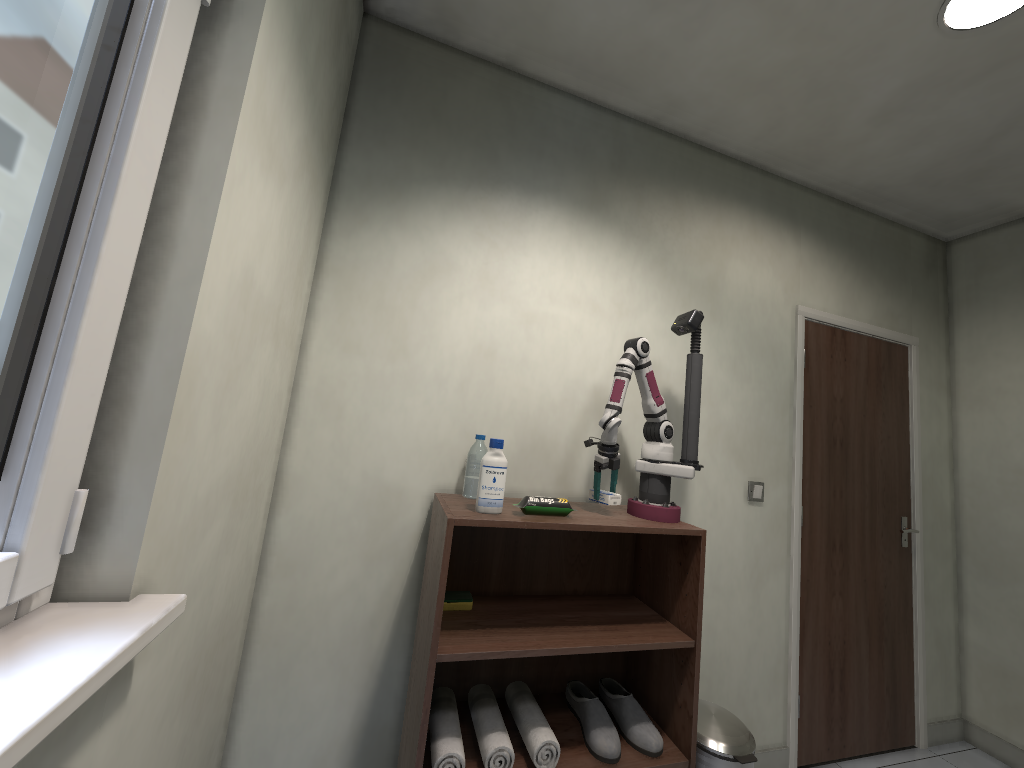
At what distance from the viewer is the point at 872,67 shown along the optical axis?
134.1cm

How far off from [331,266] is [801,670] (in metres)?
2.53

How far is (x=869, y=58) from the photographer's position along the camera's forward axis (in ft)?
4.31

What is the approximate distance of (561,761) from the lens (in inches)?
40.61

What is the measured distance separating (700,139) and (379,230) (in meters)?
1.51

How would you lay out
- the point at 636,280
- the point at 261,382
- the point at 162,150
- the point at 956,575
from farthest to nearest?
the point at 956,575 → the point at 636,280 → the point at 261,382 → the point at 162,150

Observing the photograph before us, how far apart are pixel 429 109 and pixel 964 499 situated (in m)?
3.26

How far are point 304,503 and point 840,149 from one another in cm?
260.4

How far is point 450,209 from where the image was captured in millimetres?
1381

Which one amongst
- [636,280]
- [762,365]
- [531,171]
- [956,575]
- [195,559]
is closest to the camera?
[195,559]

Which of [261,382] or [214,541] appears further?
[261,382]

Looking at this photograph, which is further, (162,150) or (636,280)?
(636,280)

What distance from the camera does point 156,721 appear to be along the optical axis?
0.66m

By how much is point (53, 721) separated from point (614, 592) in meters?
1.40

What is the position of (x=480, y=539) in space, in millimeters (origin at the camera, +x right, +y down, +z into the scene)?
(-107, 526, 1278)

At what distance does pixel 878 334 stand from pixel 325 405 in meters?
2.67

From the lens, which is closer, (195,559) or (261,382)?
(195,559)

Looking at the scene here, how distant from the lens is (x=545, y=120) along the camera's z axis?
5.023 ft

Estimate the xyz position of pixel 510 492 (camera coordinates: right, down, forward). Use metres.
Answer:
(-0.005, 0.388, 1.353)

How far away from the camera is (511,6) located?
1.28m

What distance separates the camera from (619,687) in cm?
129.7

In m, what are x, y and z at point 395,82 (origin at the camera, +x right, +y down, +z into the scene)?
(-0.420, -1.087, 1.363)

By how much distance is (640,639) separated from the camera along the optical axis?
109.5 cm
